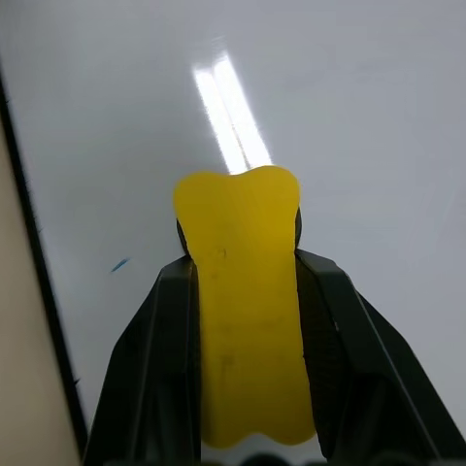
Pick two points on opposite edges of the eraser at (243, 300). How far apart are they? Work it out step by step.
Actual size ≈ 6.0 cm
Edge pixels: (235, 174), (252, 434)
Size in the image = √((252 - 235)² + (434 - 174)²) = 261 px
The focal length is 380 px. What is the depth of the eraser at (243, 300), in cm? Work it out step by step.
Depth = focal length · actual size / size in the image = 380 · 6.0 / 261 = 8.7 cm
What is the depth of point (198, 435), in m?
0.068
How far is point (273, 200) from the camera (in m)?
0.097
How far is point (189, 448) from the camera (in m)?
0.065
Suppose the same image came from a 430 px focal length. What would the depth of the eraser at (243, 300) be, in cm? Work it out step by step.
Depth = focal length · actual size / size in the image = 430 · 6.0 / 261 = 9.9 cm
